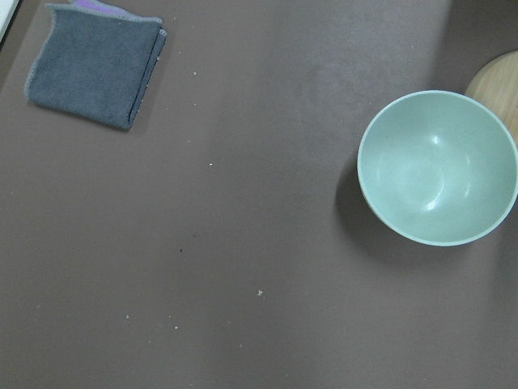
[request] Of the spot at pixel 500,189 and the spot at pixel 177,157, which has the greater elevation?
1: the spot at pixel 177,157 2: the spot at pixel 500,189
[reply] 2
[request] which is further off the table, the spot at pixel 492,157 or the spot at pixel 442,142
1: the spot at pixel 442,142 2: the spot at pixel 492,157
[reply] 2
